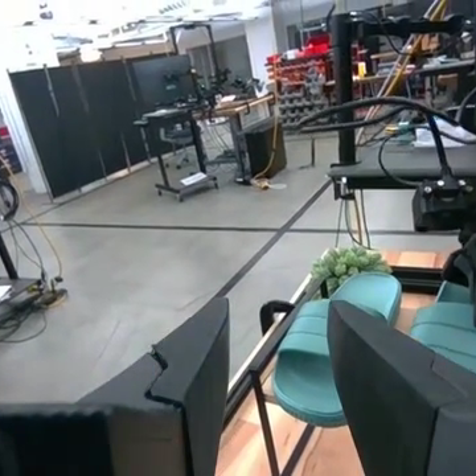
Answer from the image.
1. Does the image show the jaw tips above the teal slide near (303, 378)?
yes
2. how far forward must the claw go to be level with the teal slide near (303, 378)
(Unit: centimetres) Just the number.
25.1
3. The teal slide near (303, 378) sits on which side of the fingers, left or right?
right
